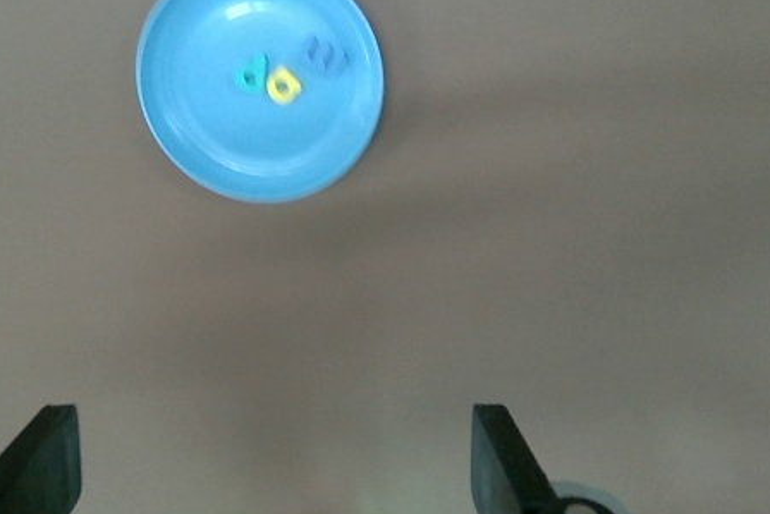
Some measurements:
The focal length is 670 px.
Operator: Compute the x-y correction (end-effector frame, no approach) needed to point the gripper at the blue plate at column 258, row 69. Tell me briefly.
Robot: The offset is 4.0 cm left and 10.8 cm up.
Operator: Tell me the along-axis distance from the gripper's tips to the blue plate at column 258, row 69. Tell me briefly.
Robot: About 39.1 cm along the axis.
